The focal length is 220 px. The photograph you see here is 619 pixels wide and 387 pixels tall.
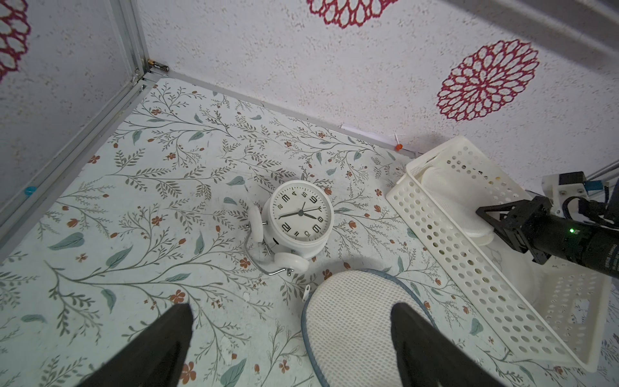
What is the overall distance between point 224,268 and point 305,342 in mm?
136

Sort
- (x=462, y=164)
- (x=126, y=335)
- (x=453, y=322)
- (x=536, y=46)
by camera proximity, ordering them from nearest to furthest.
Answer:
(x=126, y=335)
(x=453, y=322)
(x=536, y=46)
(x=462, y=164)

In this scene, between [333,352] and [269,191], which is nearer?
[333,352]

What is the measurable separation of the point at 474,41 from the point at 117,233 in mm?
661

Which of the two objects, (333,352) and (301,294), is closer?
(333,352)

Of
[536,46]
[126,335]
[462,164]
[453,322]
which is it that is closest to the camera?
[126,335]

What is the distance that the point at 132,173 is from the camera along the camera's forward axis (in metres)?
0.331

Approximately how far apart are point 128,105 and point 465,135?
76.6 cm

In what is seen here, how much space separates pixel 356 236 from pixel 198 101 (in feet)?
1.307

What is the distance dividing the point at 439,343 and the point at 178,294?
0.935ft

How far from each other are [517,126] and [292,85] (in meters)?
0.543

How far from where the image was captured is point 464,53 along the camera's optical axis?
0.420 m

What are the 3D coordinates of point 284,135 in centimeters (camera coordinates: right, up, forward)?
(-2.2, 11.2, 46.1)

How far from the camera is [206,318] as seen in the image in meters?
0.264

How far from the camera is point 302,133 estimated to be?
47.7 cm

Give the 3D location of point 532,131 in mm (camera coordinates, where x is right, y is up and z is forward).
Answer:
(571, 134, 518)

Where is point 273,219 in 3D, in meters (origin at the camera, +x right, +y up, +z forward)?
(-0.029, -0.035, 0.298)

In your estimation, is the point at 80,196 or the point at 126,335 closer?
the point at 126,335

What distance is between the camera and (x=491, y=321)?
35.8 centimetres

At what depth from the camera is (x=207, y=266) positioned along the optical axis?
293mm

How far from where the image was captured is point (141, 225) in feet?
0.974

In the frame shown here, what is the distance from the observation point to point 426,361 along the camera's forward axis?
71 millimetres

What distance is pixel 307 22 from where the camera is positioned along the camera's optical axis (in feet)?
1.380
